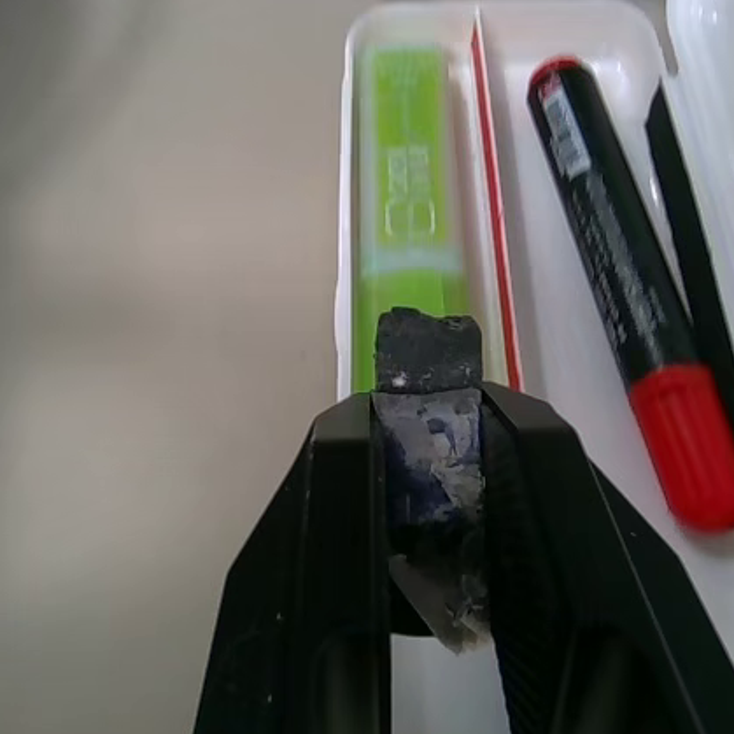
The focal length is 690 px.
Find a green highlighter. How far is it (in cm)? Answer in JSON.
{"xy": [410, 240], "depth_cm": 16.9}
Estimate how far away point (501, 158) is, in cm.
19.2
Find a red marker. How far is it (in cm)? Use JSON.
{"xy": [671, 389], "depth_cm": 14.9}
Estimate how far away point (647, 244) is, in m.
0.162
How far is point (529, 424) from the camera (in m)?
0.081
